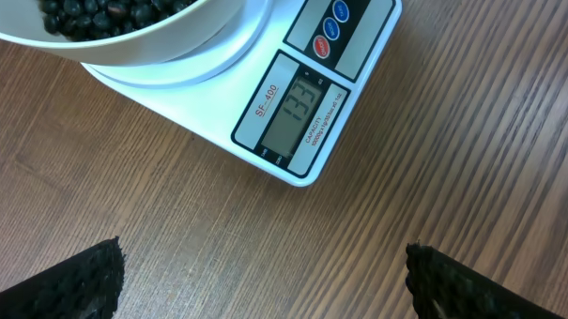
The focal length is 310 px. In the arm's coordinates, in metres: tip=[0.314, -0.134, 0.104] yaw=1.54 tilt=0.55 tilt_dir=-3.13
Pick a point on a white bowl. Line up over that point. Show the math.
White bowl: at (5, 9)
Going straight down, the gripper lands at: (276, 215)
Gap right in the image ≈ -0.132 m
Gap up in the image ≈ 0.108 m
Image right, in the arm's axes = (cos(yaw), sin(yaw)) = (cos(1.54), sin(1.54)) = (0.031, 1.000)
Image up, in the arm's axes = (-sin(yaw), cos(yaw)) = (-1.000, 0.031)
Move = gap right × image right + gap up × image up = -0.132 × (0.031, 1.000) + 0.108 × (-1.000, 0.031) = (-0.112, -0.129) m
Goal = tip + move = (0.314, -0.134) + (-0.112, -0.129) = (0.202, -0.263) m
Distance to move = √((-0.112)² + (-0.129)²) = 0.171 m
Lined up before the move (within 0.02 m)? 0.171 ≥ 0.02, so no
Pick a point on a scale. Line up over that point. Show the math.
Scale: at (262, 89)
Going straight down, the gripper lands at: (276, 215)
Gap right in the image ≈ -0.009 m
Gap up in the image ≈ 0.084 m
Image right, in the arm's axes = (cos(yaw), sin(yaw)) = (cos(1.54), sin(1.54)) = (0.031, 1.000)
Image up, in the arm's axes = (-sin(yaw), cos(yaw)) = (-1.000, 0.031)
Move = gap right × image right + gap up × image up = -0.009 × (0.031, 1.000) + 0.084 × (-1.000, 0.031) = (-0.084, -0.006) m
Goal = tip + move = (0.314, -0.134) + (-0.084, -0.006) = (0.230, -0.140) m
Distance to move = √((-0.084)² + (-0.006)²) = 0.084 m
Lined up before the move (within 0.02 m)? 0.084 ≥ 0.02, so no
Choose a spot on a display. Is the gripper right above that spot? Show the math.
Display: at (297, 108)
Going straight down, the gripper lands at: (276, 215)
Gap right in the image ≈ 0.014 m
Gap up in the image ≈ 0.071 m
Image right, in the arm's axes = (cos(yaw), sin(yaw)) = (cos(1.54), sin(1.54)) = (0.031, 1.000)
Image up, in the arm's axes = (-sin(yaw), cos(yaw)) = (-1.000, 0.031)
Move = gap right × image right + gap up × image up = 0.014 × (0.031, 1.000) + 0.071 × (-1.000, 0.031) = (-0.071, 0.016) m
Goal = tip + move = (0.314, -0.134) + (-0.071, 0.016) = (0.243, -0.118) m
Distance to move = √((-0.071)² + 0.016²) = 0.073 m
Lined up (within 0.02 m)? 0.073 ≥ 0.02, so no
